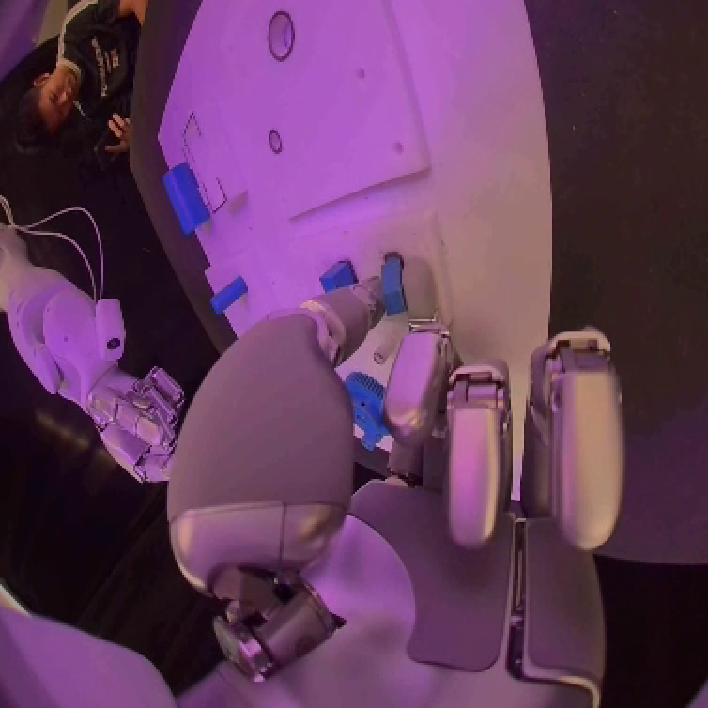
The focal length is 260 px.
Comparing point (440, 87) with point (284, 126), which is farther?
point (284, 126)

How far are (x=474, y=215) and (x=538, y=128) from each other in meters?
0.045

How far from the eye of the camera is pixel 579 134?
61 millimetres

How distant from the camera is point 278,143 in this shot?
13.8cm

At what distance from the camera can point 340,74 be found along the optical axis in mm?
96

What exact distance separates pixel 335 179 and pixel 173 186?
0.648ft

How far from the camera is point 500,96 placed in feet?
0.236

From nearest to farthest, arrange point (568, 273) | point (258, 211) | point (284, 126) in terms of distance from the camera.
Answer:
point (568, 273) < point (284, 126) < point (258, 211)

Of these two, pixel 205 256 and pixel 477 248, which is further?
pixel 205 256

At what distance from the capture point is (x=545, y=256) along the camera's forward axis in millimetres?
96

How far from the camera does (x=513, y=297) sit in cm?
11.6

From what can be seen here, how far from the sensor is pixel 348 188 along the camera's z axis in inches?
5.08

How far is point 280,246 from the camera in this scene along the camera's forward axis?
0.650 ft

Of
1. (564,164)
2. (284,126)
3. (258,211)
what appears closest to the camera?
(564,164)

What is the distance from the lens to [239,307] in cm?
30.0

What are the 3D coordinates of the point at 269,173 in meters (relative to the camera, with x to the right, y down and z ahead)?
(-0.061, -0.100, 0.158)

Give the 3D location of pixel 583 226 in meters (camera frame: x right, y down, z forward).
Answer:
(0.100, -0.045, 0.078)

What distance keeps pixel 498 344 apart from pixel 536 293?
0.036 m

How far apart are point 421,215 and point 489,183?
3.7 cm

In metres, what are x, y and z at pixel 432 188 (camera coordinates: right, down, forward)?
(0.038, -0.065, 0.111)

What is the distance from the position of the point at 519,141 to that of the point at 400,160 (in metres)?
0.055

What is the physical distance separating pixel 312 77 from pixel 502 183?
106 mm

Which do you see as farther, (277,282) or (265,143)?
(277,282)
